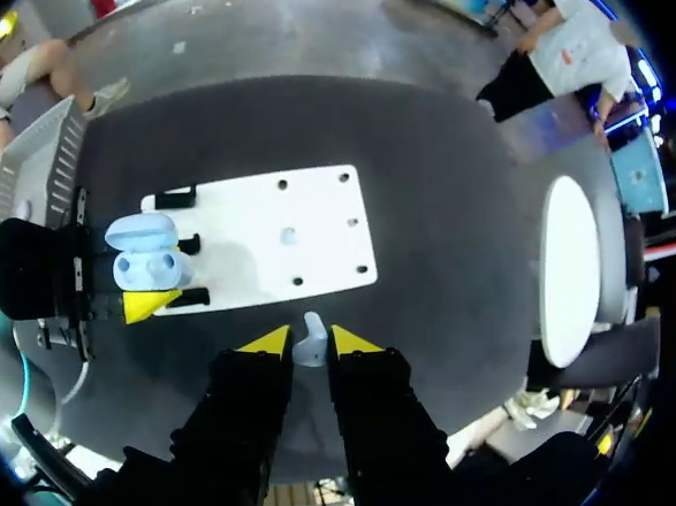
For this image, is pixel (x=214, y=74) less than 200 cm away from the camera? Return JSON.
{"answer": true}

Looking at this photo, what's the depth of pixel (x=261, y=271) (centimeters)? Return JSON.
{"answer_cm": 27.6}

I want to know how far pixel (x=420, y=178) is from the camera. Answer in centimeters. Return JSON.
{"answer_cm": 33.8}

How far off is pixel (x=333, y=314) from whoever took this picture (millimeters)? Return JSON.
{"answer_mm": 295}

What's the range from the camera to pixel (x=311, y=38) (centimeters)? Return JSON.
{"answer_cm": 108.5}

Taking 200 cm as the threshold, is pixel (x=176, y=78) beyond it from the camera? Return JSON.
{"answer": false}

